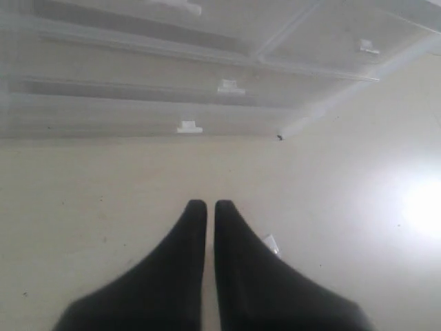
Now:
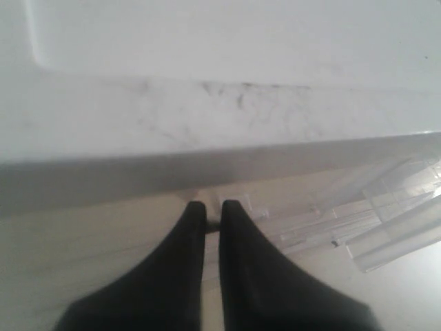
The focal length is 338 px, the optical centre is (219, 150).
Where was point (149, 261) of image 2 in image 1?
on the gripper
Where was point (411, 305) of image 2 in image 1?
[334, 195]
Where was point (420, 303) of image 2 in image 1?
[342, 196]
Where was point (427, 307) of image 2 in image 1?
[348, 200]
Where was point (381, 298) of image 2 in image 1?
[310, 184]
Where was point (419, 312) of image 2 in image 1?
[340, 202]
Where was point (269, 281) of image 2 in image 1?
on the gripper
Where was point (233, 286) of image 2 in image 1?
on the gripper
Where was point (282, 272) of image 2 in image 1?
on the gripper
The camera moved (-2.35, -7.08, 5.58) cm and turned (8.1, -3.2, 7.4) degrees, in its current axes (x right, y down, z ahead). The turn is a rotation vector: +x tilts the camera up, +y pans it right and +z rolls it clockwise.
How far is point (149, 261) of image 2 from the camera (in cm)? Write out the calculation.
In image 1: it moves with the camera, so can't triangulate
Estimated depth ≈ 7.4 cm
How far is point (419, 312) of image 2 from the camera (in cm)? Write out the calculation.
In image 1: (340, 202)
Lens distortion: small
Without the rotation = (340, 202) rotated by (-8.1, 3.2, -7.4) degrees = (375, 236)
Disparity in y = 236 - 312 = -76 px
Pixels from centre = 236 - 150 = 86 px
Depth = (focal length · move down - pixels from centre · move ahead) / disparity = (338 · (-7.08) - 86 · 5.58) / (-76) = (-2393.04 - 479.88) / (-76) = -2872.92 / (-76) = 37.8 cm
